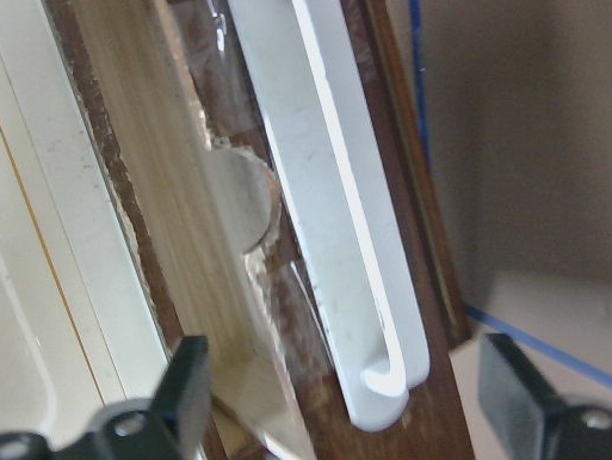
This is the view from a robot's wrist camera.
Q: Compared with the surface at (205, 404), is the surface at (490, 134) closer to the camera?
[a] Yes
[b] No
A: [b] No
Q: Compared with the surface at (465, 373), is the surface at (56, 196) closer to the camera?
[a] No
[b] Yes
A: [a] No
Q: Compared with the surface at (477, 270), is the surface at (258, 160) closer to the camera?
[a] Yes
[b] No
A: [a] Yes
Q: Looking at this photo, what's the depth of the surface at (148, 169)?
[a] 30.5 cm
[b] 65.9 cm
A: [a] 30.5 cm
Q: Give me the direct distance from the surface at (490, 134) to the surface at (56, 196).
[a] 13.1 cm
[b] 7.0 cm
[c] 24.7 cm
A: [c] 24.7 cm
